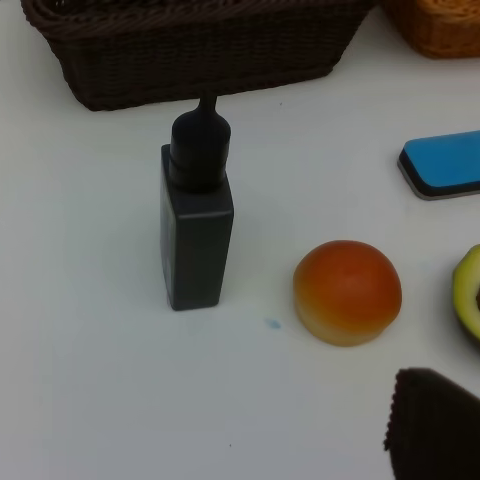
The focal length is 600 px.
| the orange-red fruit @ 346,282 lateral displacement relative to the gripper | Right: 10.8 cm. |
| Image-frame vertical shift to point the gripper at the dark basket @ 126,52 | Up. |
| L/R of the bottle @ 197,209 w.r.t. gripper | Right. |
